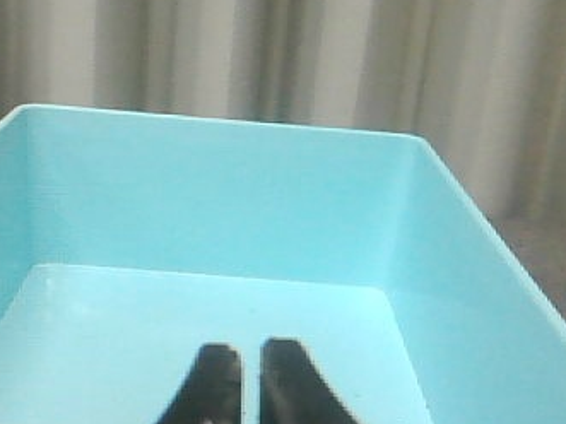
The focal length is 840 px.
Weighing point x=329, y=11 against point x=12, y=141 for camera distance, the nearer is point x=12, y=141.
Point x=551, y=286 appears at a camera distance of 59.2 centimeters.
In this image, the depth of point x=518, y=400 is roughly 30.8 centimeters.
